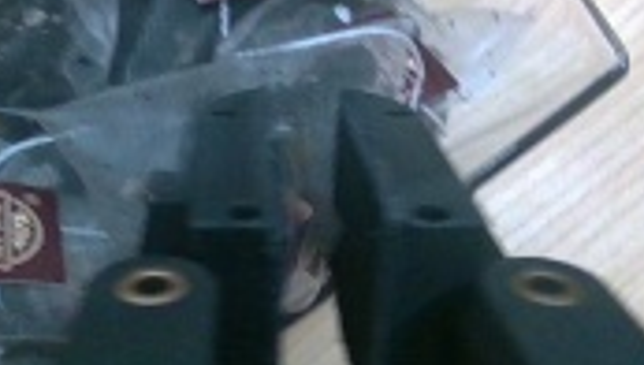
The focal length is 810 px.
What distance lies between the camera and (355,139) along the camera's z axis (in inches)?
3.88

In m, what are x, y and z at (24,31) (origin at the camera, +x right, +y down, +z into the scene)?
(-0.043, -0.021, 0.110)

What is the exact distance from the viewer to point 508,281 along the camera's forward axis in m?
0.078

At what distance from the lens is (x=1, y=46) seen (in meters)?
0.110

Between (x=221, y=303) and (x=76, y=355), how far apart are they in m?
0.018

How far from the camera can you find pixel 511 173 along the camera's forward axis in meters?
0.220

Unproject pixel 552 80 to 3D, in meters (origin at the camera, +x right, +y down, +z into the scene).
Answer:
(0.065, -0.030, 0.239)

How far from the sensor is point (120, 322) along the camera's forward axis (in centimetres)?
6.8

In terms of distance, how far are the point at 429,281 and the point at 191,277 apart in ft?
0.080

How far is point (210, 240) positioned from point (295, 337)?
11.9 cm

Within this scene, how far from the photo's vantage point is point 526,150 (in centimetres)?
22.5

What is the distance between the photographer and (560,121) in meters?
0.230

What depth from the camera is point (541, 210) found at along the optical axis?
214mm

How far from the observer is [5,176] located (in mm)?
103

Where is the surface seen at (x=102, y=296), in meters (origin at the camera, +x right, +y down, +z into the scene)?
(-0.020, 0.010, 0.072)
